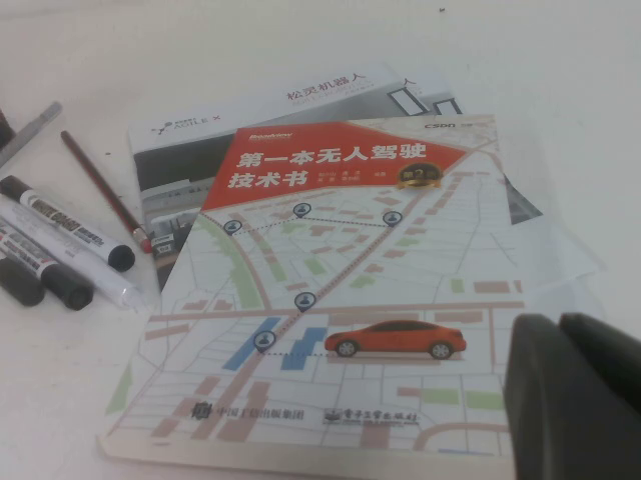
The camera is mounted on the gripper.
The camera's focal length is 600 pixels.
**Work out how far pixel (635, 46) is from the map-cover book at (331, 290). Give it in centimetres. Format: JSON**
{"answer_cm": 35.0}

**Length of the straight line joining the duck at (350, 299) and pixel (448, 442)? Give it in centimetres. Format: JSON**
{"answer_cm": null}

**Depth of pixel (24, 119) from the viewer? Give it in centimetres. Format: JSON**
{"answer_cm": 55.4}

